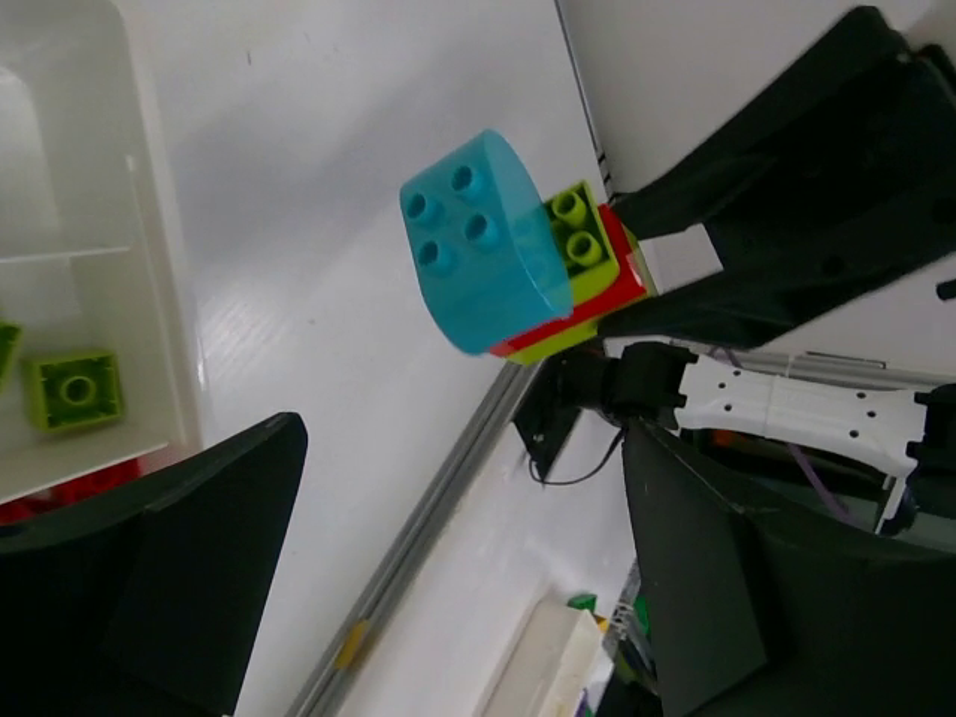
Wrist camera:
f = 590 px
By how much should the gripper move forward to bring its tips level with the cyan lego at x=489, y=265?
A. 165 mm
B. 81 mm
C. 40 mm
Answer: C
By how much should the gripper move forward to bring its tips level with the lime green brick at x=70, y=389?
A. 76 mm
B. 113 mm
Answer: A
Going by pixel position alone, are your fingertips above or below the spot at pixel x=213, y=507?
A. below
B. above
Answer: B
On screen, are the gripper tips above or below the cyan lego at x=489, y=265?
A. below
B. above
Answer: A
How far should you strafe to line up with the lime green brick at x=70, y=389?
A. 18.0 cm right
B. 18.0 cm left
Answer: B
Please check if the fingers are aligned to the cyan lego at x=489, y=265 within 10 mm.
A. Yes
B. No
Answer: B
